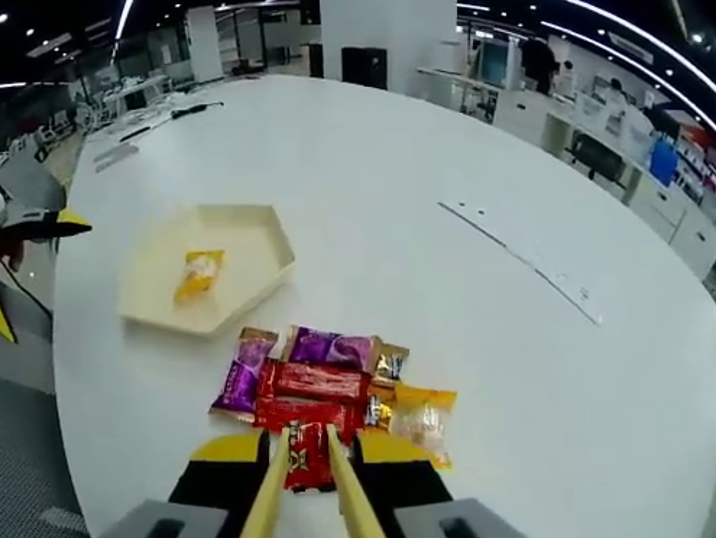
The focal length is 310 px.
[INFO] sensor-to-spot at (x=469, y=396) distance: 9.4 in
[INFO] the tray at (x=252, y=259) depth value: 13.2 in
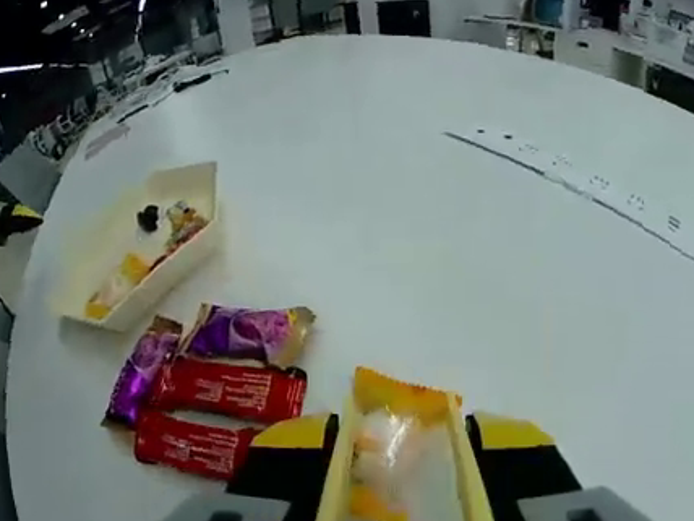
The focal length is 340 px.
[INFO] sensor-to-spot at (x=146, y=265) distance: 9.8 in
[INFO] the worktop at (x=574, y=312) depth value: 6.6 in
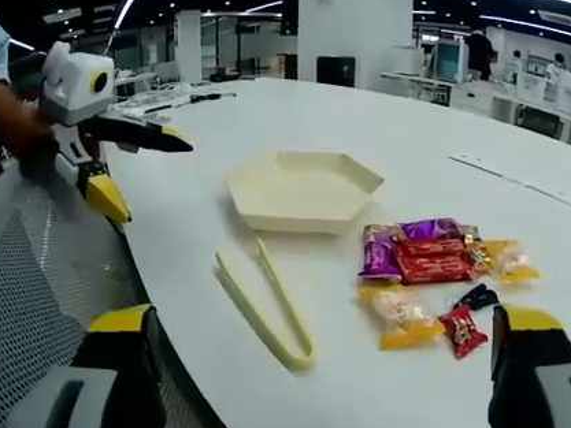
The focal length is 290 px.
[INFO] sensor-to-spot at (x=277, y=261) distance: 11.6 in
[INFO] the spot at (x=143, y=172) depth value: 20.0 in
